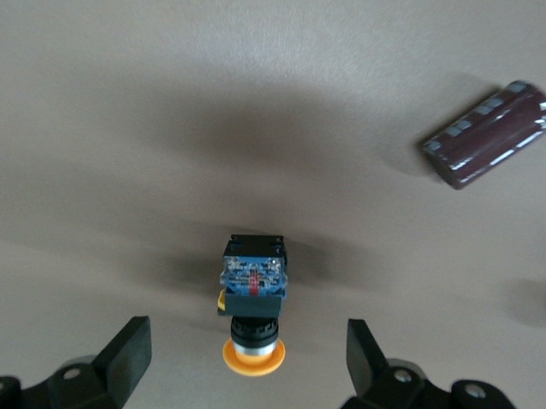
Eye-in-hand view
Prompt: Distance from pixel (112, 212) to the button seen at (253, 294) in m? Use a full sentence.
Response: The distance from the button seen at (253, 294) to pixel (112, 212) is 0.098 m.

Prompt: does the camera sit more than 0.25 m from the button seen at (253, 294)
(Y/N)
Response: N

Prompt: Estimate depth: pixel (112, 212). Use m. Use a full sentence.
Response: The depth at pixel (112, 212) is 0.201 m.

Prompt: Tell me the distance between the camera and pixel (344, 162). Use m. Use a full sentence.
Response: The z-distance from the camera to pixel (344, 162) is 0.187 m.

Prompt: how far is pixel (344, 162) from pixel (222, 9) in real life
Use m. Use a full sentence.
Response: Taking depth into account, pixel (222, 9) and pixel (344, 162) are 0.100 m apart.

